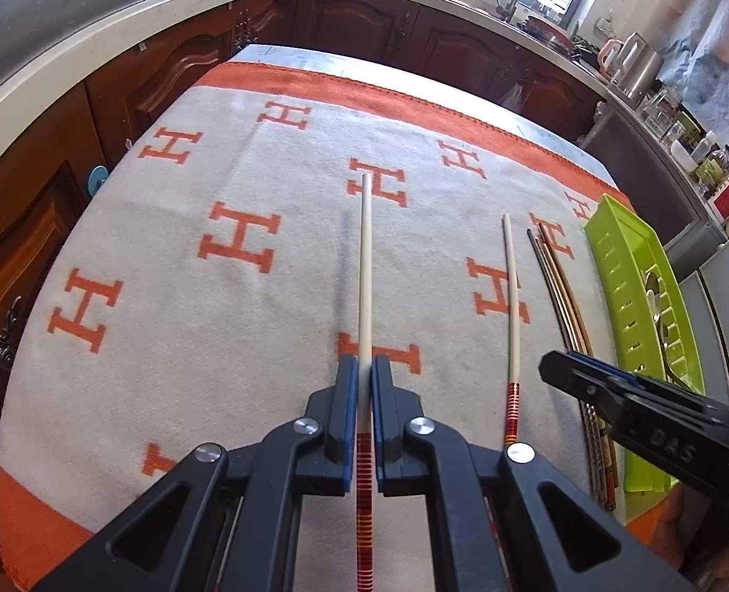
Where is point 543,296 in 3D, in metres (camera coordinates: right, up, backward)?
(0.139, -0.002, -0.220)

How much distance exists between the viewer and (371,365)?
0.415ft

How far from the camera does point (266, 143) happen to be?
0.227 m

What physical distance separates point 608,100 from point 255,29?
44.62 inches

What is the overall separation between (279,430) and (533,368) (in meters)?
0.172

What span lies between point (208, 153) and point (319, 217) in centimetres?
10.9

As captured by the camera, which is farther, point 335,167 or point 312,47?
point 312,47

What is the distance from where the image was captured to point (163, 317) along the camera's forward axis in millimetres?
145

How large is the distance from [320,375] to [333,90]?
11.69 inches

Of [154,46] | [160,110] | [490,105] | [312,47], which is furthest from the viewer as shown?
[312,47]

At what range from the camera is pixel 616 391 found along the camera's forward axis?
0.109 meters

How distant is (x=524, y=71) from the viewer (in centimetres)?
75.4

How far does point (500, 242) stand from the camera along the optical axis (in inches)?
9.28

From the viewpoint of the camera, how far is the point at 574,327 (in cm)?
20.9

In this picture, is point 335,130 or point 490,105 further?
point 490,105

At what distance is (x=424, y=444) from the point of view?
0.249ft

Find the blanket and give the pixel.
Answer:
[176, 314]

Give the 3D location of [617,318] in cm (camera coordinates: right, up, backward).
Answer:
(23.0, -2.5, -22.4)
